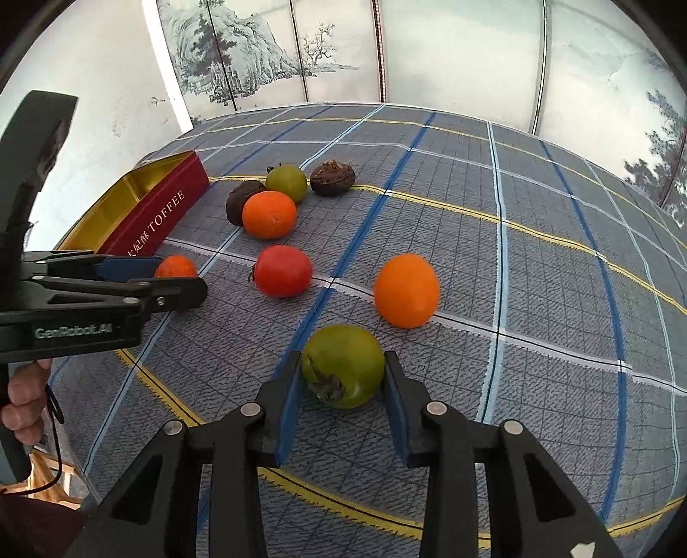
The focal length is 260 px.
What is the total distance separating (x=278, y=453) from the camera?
0.063m

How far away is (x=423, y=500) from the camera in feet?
0.278

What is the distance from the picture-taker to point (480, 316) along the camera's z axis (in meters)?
0.137

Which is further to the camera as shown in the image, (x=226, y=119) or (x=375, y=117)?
(x=226, y=119)

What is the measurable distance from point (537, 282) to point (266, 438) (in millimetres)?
183

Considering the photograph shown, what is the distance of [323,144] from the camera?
0.304m

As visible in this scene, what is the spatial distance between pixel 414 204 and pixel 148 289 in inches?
7.77

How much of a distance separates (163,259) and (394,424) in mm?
190

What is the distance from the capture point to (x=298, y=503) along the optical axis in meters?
0.089

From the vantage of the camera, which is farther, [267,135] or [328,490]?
[267,135]

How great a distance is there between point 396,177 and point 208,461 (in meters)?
0.254

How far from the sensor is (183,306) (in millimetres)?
133

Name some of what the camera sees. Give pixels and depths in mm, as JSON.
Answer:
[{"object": "green persimmon", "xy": [342, 365], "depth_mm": 96}]

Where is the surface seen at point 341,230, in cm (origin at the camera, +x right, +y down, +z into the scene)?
(0.0, -4.5, 19.1)

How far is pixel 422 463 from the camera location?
0.063 meters

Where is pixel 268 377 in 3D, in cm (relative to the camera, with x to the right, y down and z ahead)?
(-3.8, 4.5, 12.8)

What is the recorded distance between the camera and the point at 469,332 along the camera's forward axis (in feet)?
0.435

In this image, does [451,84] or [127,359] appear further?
[451,84]
